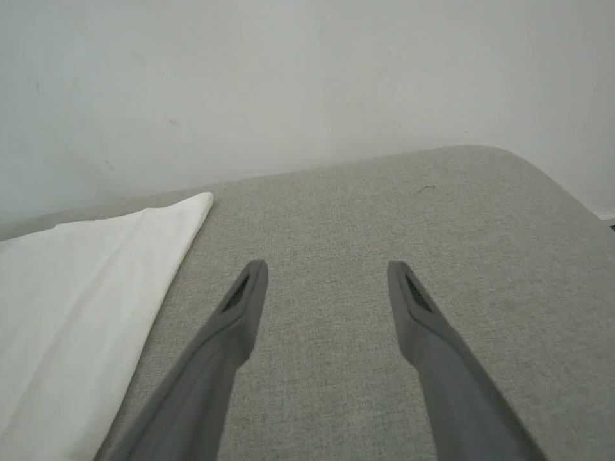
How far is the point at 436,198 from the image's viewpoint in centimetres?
29.6

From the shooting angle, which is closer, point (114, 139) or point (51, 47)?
point (51, 47)

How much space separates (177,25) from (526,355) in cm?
47.2

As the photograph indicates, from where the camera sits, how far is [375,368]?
0.583ft

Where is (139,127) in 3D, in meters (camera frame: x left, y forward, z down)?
(0.242, 0.466, -0.148)

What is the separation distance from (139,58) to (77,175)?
0.231 metres

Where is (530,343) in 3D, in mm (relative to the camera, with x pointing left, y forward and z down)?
(-132, 175, 67)

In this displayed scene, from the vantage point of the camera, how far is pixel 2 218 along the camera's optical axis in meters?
0.568

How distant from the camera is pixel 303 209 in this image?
0.310 metres

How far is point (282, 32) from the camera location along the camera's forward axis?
388mm

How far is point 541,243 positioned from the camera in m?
0.236

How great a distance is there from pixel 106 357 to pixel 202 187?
9.11 inches

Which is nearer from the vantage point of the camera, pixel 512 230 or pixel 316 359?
pixel 316 359

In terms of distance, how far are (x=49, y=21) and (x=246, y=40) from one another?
229 mm

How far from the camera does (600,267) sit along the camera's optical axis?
0.213 metres

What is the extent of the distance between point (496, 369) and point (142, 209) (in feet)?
1.224

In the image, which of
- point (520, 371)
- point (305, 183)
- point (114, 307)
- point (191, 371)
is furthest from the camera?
point (305, 183)

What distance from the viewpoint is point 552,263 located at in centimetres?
21.9

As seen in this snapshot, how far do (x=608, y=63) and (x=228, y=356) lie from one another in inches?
25.09

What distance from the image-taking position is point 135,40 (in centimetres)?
38.9

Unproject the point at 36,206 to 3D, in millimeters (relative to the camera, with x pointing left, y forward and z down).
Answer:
(461, 554, -41)

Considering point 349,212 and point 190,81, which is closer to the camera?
point 349,212

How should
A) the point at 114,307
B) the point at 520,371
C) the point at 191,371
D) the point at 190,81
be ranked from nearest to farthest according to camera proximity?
the point at 191,371 < the point at 520,371 < the point at 114,307 < the point at 190,81
